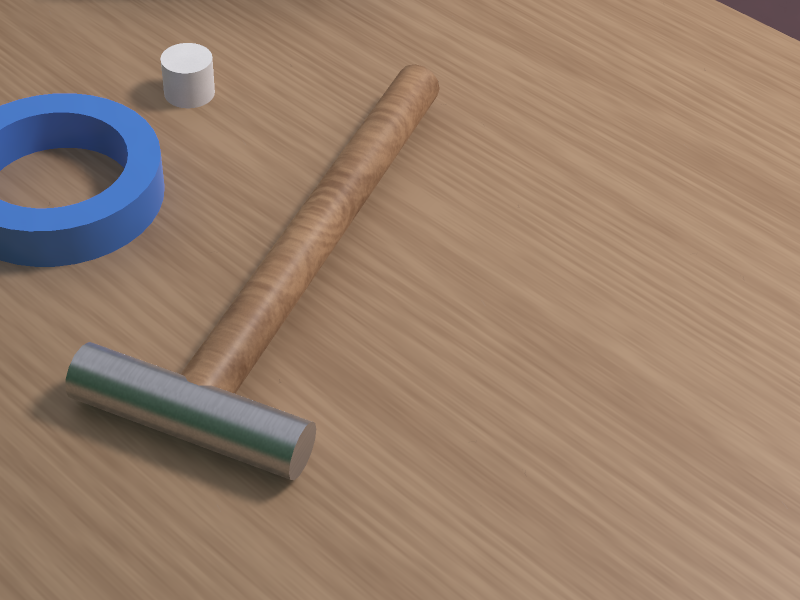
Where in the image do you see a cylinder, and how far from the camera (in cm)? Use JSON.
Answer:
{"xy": [187, 75], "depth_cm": 77.1}

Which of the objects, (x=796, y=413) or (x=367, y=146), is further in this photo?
(x=367, y=146)

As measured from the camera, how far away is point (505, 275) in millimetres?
702

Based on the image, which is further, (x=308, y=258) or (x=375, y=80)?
(x=375, y=80)

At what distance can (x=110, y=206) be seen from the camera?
0.69 meters

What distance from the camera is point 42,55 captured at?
816 millimetres

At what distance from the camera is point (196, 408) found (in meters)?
0.60

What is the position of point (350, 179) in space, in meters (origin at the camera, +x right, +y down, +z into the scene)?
(-0.025, -0.061, 0.712)

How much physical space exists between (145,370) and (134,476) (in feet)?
0.15

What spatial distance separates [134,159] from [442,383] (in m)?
0.20

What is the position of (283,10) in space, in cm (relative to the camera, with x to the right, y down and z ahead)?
(-7.1, -17.7, 85.7)

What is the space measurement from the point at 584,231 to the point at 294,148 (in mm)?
165

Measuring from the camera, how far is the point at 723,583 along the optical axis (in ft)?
1.90

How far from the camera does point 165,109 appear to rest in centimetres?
78.5

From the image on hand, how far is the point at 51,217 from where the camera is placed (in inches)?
26.94

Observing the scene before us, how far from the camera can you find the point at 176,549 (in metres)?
0.58

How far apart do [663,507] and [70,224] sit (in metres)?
0.31

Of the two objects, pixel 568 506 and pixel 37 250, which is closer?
pixel 568 506
